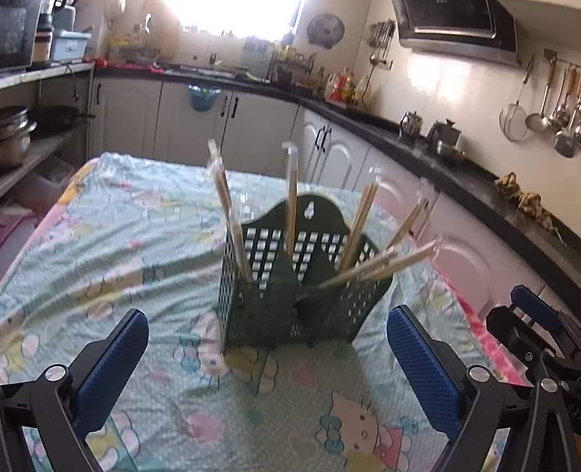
The dark green perforated utensil basket at pixel (x=293, y=297) vs point (x=182, y=255): is the first one nearer the camera? Write 1 for yes and 0 for no. 1
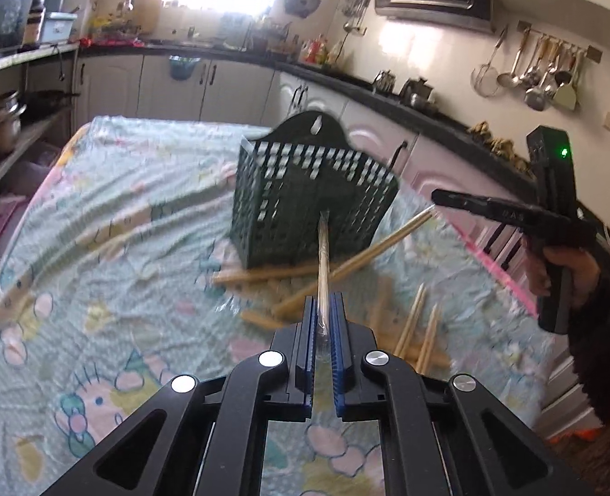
The cartoon-print tablecloth at pixel (x=115, y=222) vs point (x=507, y=126): is the first one nearer the camera? Write 1 for yes and 0 for no. 1
